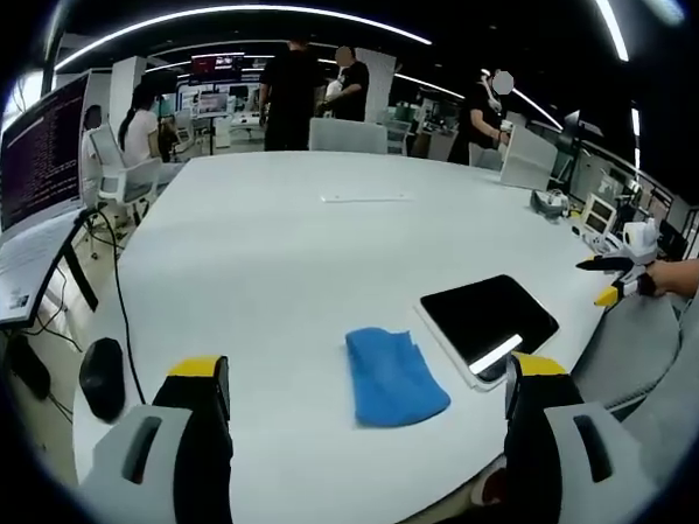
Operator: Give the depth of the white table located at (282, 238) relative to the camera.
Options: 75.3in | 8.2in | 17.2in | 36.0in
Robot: 17.2in
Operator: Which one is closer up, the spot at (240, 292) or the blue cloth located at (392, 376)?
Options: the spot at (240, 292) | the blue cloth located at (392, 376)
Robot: the blue cloth located at (392, 376)
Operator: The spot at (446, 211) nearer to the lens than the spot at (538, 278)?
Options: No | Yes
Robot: No
